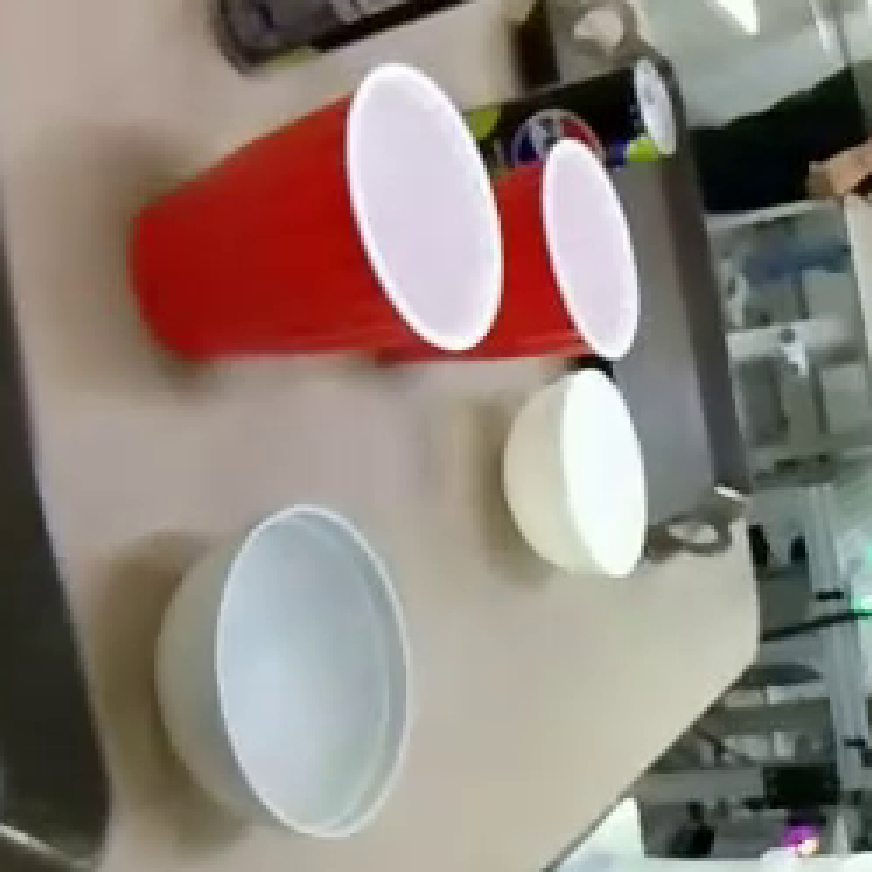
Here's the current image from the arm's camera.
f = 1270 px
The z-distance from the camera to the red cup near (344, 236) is 380 mm.
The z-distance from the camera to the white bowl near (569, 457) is 704 mm.
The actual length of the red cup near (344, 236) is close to 128 mm.
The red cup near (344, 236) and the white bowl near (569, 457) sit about 335 mm from each other.
